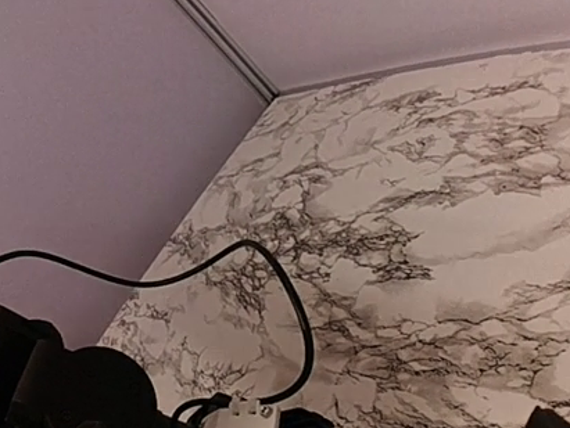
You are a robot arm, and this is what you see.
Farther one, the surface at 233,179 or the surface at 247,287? surface at 233,179
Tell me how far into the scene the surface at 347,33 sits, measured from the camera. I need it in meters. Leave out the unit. 0.734
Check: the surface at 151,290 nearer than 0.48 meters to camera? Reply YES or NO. NO
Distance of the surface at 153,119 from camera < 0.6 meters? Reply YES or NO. NO
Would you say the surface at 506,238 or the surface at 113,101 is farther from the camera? surface at 113,101
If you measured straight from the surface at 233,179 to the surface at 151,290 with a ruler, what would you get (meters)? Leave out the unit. 0.234
